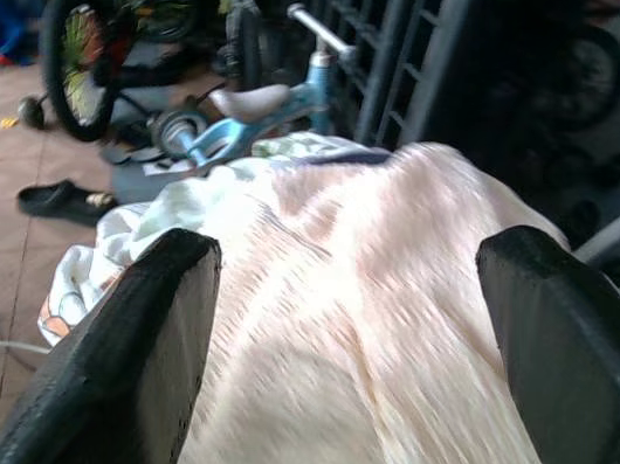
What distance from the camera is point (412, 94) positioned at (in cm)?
107.7

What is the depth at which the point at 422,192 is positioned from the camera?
0.22 metres

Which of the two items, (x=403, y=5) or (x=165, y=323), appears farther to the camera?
(x=403, y=5)

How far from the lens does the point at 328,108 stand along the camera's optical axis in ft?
4.17

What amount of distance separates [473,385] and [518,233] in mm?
89

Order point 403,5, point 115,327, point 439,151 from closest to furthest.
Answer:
point 115,327, point 439,151, point 403,5

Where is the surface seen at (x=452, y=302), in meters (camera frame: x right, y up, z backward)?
(0.056, -0.028, -0.187)

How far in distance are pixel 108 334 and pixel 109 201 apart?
1149mm

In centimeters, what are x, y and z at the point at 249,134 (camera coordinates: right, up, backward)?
(-15.2, 24.6, -119.2)

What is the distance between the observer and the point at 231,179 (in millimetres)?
326

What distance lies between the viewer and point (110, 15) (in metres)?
1.28

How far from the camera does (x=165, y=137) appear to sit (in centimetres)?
126.7

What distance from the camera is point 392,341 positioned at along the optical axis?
7.17 inches

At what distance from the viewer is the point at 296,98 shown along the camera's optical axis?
1212 millimetres

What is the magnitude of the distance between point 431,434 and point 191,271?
0.384 feet

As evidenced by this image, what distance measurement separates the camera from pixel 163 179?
4.134ft

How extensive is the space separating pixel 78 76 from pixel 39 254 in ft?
1.61

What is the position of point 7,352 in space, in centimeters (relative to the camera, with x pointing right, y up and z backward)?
(-56.8, -22.6, -90.4)

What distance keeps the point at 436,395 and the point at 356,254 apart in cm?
7.1

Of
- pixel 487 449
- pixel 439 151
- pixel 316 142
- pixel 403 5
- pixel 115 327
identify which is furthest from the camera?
pixel 403 5

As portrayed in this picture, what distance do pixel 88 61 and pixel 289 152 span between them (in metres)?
1.11

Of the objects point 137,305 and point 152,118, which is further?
point 152,118

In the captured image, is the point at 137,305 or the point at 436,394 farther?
the point at 436,394
